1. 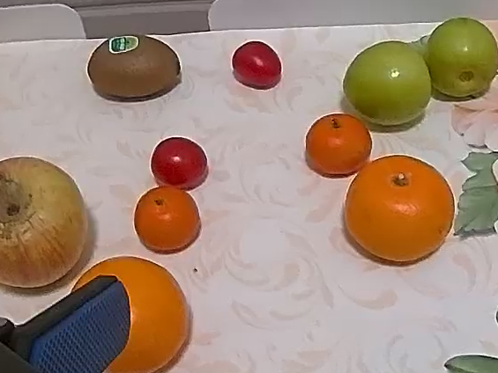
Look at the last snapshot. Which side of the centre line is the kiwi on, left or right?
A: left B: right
A
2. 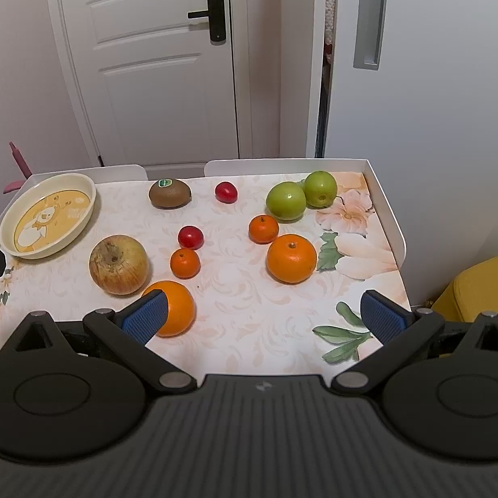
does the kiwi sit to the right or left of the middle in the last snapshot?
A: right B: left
B
